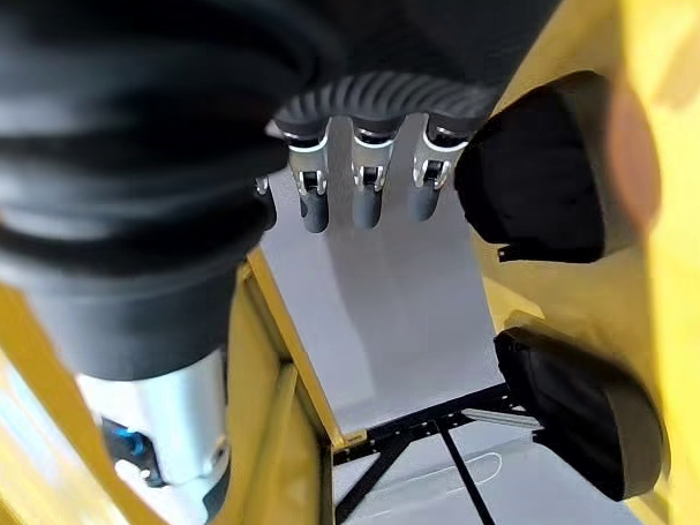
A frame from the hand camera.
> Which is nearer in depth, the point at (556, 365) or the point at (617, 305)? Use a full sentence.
Of the point at (556, 365) and the point at (617, 305), nearest the camera position is the point at (617, 305).
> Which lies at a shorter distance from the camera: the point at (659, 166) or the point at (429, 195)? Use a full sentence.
Between the point at (659, 166) and the point at (429, 195), the one more in the foreground is the point at (429, 195).
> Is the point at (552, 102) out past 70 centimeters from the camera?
No.
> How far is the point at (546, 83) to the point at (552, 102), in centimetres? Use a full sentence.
The estimated distance from the point at (552, 102) to the point at (546, 83) is 3.4 centimeters.
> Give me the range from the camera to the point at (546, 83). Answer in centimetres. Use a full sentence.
The camera sees the point at (546, 83) at a depth of 31.6 centimeters.
